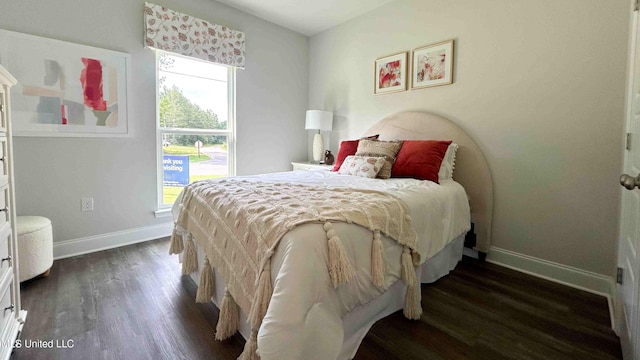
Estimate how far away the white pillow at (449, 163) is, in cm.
256.2
